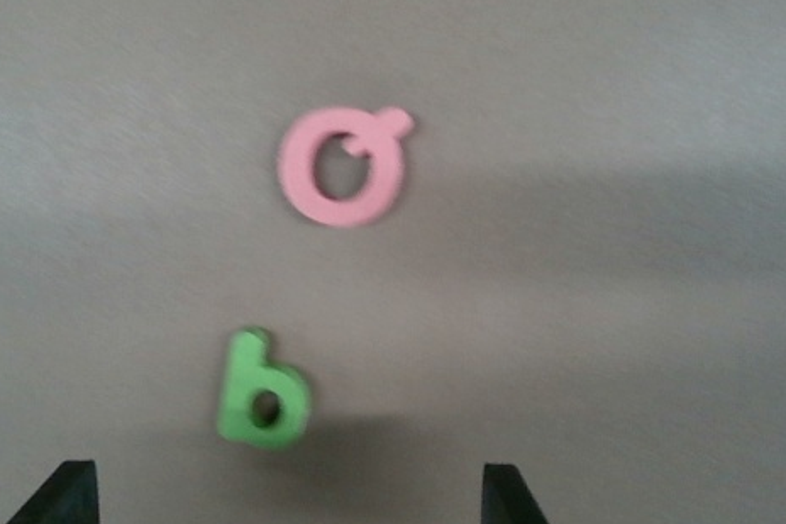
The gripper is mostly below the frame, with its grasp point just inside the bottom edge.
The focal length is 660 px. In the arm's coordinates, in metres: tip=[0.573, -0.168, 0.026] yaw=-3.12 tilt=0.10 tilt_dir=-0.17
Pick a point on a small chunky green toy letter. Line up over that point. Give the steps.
Small chunky green toy letter: pixel (266, 395)
Going straight down, the gripper lands at: (307, 450)
Error right in the image ≈ -0.012 m
Error up in the image ≈ 0.016 m
Image right, in the arm's axes = (cos(yaw), sin(yaw)) = (cos(-3.12), sin(-3.12)) = (-1.000, -0.022)
Image up, in the arm's axes = (-sin(yaw), cos(yaw)) = (0.022, -1.000)
Move = error right * image right + error up * image up = -0.012 * (-1.000, -0.022) + 0.016 * (0.022, -1.000) = (0.012, -0.016) m
New position = tip + move = (0.573, -0.168) + (0.012, -0.016) = (0.585, -0.184) m
Distance to move = sqrt(0.012^2 + (-0.016)^2) = 0.02000 m
Lined up already (within 0.02 m)? 0.02000 >= 0.02, so no
